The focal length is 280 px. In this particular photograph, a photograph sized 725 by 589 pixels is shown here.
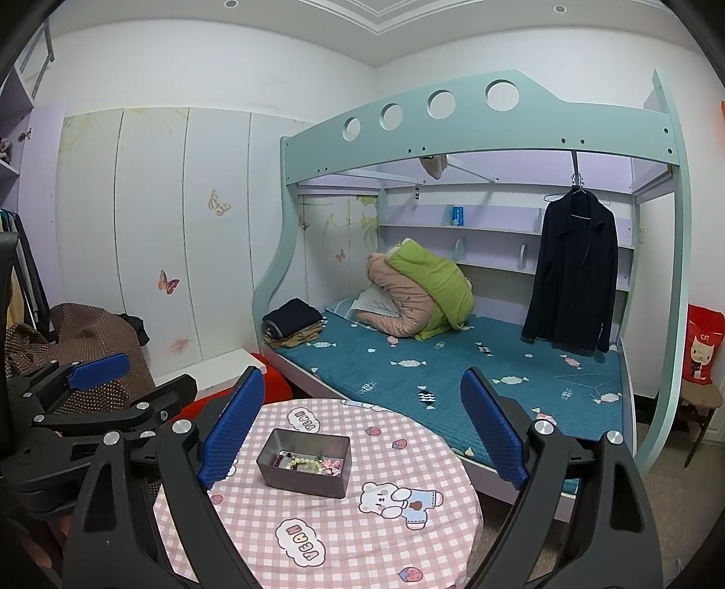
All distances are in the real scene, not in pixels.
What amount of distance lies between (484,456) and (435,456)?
0.417m

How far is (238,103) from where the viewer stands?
1.253 metres

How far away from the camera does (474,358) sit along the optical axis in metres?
1.313

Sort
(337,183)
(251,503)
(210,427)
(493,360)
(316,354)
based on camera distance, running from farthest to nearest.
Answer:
(337,183) > (316,354) > (493,360) > (251,503) > (210,427)

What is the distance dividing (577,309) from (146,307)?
2233 millimetres

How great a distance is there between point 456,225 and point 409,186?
542 millimetres

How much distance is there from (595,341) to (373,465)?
137.0 centimetres

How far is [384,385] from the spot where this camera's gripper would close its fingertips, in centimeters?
109.0

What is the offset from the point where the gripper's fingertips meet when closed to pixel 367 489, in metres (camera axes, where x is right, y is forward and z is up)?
(0.008, 0.258, -0.289)

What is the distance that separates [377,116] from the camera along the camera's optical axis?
100.0 cm

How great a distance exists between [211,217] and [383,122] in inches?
39.55

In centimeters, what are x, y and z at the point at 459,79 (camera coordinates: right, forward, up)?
(33.8, 71.3, 74.5)

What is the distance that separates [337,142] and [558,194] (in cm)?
130.6

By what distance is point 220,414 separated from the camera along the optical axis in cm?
8.1

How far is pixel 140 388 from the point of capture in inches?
27.09

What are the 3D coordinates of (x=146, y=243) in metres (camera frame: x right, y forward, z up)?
(-1.086, 1.086, 0.261)

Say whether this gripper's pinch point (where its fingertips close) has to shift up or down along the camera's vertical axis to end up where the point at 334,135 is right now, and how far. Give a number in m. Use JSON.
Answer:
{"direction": "up", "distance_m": 0.810}

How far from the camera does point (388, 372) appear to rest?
4.095ft

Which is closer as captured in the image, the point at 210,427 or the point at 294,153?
the point at 210,427

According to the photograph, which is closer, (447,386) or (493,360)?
(447,386)

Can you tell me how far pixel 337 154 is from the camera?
47.66 inches

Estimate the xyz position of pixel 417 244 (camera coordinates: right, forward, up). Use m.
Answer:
(0.340, 1.691, 0.309)

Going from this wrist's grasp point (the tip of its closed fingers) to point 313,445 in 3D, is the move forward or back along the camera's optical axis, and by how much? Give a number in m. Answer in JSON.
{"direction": "forward", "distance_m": 0.318}

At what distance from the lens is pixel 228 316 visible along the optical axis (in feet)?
4.906

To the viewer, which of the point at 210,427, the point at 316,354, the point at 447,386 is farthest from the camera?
the point at 316,354

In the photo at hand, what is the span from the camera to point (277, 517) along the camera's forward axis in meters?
0.321

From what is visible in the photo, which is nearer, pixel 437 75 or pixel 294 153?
pixel 294 153
